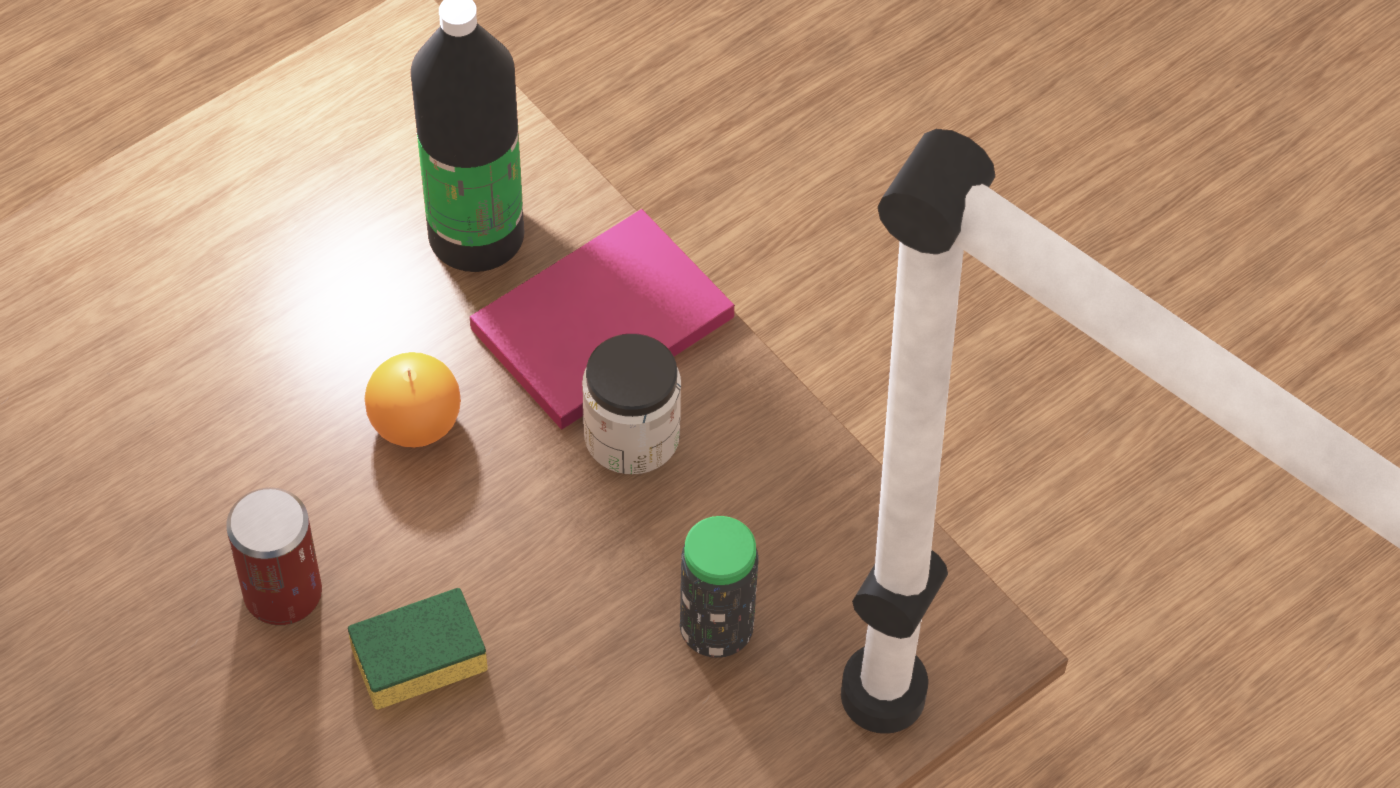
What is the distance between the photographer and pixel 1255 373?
1752 millimetres

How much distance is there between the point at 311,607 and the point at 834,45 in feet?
4.885

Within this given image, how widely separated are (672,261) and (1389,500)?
0.949 m

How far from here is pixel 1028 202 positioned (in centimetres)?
349.8

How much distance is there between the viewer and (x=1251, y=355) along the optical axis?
3.382 m

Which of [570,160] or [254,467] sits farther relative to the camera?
[570,160]

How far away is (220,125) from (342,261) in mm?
198

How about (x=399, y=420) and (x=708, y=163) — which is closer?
(x=399, y=420)

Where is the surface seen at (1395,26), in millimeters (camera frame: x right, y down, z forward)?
(895, -473, 3661)

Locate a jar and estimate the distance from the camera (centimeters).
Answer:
(718, 586), 226.0 centimeters

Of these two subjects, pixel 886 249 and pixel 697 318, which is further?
pixel 886 249

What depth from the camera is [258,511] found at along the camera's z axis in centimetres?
229.0

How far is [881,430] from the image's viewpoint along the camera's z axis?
3.316 meters

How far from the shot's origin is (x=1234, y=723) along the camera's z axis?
3.120m

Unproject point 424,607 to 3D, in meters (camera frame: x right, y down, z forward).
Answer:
(-0.227, 0.176, 2.341)

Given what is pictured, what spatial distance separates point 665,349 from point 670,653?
256 mm

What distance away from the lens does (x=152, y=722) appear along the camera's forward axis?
7.618 feet

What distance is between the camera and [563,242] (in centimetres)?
258.9
